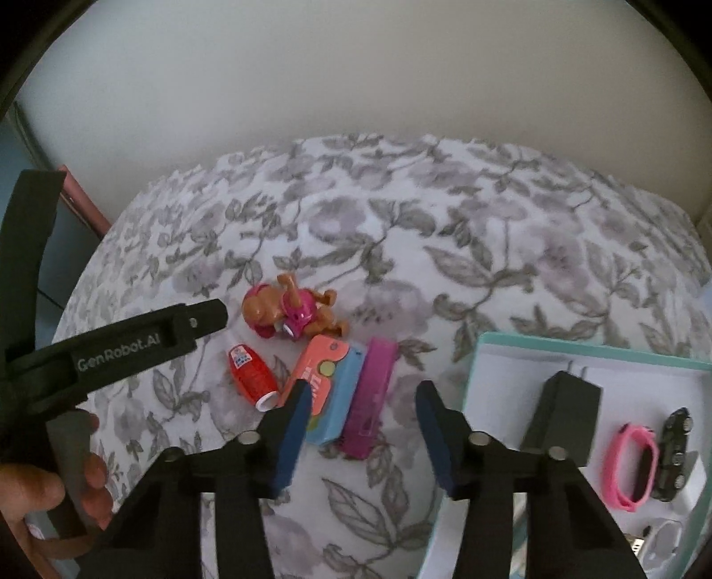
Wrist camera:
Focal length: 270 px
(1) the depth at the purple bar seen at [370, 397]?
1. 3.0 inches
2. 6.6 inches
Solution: 2
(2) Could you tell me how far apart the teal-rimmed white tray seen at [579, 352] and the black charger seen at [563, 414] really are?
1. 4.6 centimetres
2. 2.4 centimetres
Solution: 1
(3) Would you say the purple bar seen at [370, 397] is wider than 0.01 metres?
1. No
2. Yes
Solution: 2
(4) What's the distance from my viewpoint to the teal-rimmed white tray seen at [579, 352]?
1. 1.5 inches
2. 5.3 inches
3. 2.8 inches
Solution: 2
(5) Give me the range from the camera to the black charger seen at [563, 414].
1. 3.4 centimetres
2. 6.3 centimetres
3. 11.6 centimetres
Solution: 3
